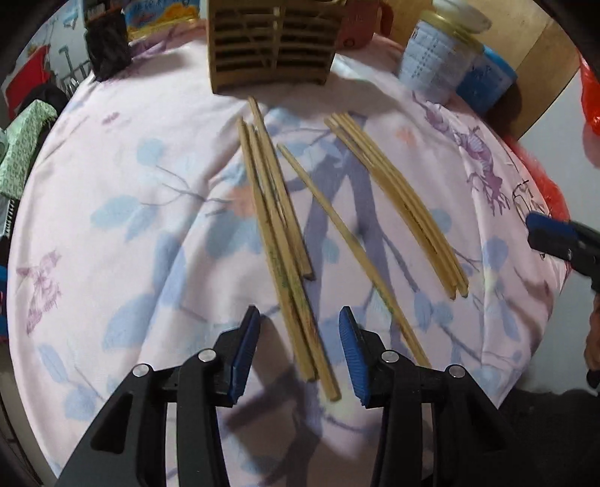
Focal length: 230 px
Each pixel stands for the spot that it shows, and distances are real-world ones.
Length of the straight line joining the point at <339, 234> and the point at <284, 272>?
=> approx 4.7 cm
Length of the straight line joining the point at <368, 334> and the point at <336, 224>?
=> approx 8.5 cm
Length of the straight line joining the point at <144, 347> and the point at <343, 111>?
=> approx 27.6 cm
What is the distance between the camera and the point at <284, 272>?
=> Roughly 13.8 cm.
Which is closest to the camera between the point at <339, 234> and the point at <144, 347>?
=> Should be the point at <144, 347>.
